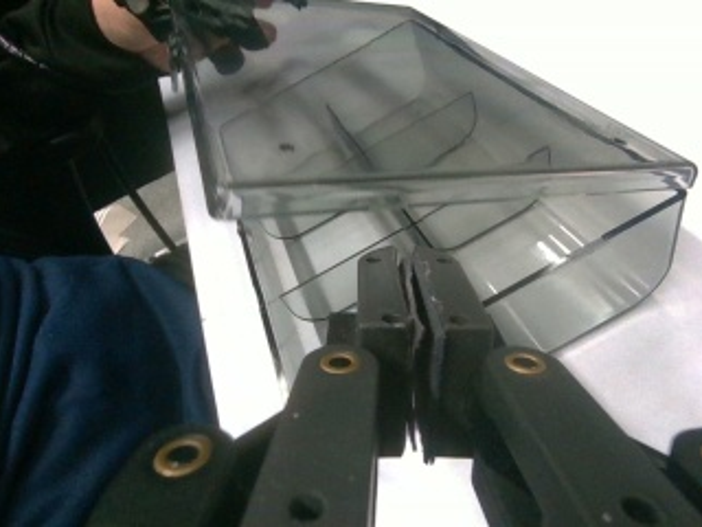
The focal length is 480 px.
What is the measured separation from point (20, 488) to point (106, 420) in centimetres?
3.9

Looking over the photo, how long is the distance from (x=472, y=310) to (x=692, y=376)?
10.0 centimetres

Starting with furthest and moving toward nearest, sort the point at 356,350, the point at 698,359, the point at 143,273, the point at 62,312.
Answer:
the point at 143,273 > the point at 62,312 > the point at 698,359 > the point at 356,350

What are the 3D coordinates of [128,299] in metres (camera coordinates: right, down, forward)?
(-0.134, 0.022, 0.287)

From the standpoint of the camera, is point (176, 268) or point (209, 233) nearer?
point (209, 233)

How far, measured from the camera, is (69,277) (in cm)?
28.9

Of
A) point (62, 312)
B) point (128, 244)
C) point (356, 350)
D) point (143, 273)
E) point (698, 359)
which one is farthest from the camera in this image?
point (128, 244)

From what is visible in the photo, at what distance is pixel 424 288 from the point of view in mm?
90

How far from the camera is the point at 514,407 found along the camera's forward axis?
61 mm

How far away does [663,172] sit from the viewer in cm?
13.5

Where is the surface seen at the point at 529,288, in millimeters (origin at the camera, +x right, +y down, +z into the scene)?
(66, 9, 175)

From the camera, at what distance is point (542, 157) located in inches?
7.18

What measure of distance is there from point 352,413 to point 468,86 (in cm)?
20.4

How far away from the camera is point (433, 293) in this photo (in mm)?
87

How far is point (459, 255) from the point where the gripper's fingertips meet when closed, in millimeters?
91

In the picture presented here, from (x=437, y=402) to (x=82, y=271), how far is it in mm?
288

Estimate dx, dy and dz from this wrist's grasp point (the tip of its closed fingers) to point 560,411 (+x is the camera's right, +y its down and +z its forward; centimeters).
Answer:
(1.6, 1.2, -5.3)

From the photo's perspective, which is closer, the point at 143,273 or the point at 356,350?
the point at 356,350

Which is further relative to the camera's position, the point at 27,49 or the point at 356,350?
the point at 27,49

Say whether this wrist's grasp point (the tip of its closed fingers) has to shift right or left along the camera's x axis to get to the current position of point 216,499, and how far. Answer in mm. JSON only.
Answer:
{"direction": "left", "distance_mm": 24}

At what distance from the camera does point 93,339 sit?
9.85 inches

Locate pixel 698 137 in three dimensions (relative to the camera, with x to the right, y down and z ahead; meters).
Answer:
(0.141, -0.051, 0.190)

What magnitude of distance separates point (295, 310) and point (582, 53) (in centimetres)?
20.5

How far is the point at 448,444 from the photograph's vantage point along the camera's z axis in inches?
3.20

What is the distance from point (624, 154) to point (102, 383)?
0.786 feet

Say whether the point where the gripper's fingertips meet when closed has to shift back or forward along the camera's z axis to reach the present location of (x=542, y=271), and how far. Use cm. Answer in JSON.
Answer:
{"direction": "forward", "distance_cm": 6.5}

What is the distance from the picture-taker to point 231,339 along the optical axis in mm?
215
